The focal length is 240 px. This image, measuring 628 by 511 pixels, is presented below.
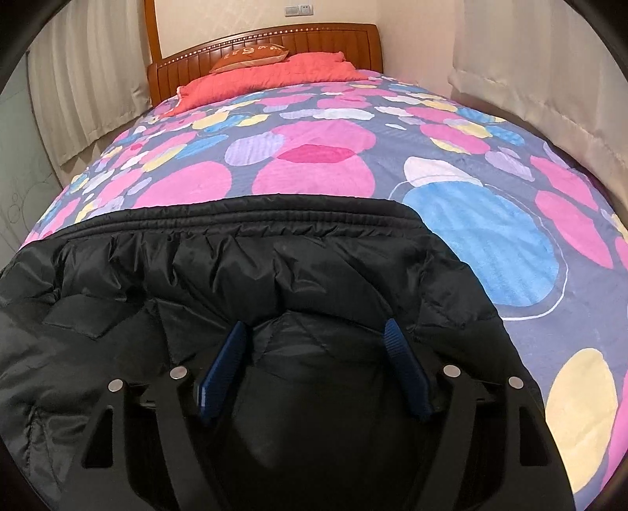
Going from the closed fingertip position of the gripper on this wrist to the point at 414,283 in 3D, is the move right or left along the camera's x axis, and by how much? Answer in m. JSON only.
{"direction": "right", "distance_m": 0.048}

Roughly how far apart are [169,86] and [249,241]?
5.421ft

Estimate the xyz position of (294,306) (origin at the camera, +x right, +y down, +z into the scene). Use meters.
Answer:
(-0.011, 0.020, 0.115)

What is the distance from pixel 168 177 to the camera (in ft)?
0.904

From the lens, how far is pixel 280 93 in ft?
2.137

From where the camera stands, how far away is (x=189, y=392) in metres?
0.062

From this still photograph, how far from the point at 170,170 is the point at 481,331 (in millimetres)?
399

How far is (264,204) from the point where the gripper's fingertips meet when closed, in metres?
0.077

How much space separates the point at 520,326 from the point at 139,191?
1.439ft

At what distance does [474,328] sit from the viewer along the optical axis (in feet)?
0.306

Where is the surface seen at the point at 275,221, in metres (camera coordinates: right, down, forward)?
(-0.023, -0.023, 0.130)

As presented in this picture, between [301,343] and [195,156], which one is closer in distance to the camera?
[301,343]

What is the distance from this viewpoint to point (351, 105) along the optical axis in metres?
0.432

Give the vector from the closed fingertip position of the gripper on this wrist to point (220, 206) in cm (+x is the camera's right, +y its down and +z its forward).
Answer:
(-5.8, -7.1, 0.2)

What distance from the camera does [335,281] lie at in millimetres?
112

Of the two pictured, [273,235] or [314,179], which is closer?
[273,235]

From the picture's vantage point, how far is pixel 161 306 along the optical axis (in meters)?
0.121

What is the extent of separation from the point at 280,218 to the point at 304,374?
81mm

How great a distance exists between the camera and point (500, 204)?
0.180 meters

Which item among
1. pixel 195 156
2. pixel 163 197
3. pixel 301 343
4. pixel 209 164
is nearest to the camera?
pixel 301 343

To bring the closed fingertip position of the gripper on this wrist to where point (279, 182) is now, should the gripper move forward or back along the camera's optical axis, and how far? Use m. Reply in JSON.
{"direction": "forward", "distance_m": 0.092}

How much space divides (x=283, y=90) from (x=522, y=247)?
89.5 centimetres

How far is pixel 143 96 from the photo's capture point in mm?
971

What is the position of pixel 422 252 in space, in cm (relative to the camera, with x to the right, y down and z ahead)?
(5.5, -0.6, 12.0)

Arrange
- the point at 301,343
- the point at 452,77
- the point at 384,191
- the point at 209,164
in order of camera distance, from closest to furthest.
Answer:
the point at 301,343 < the point at 384,191 < the point at 209,164 < the point at 452,77

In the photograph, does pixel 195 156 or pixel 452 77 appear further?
pixel 452 77

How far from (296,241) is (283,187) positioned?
0.368ft
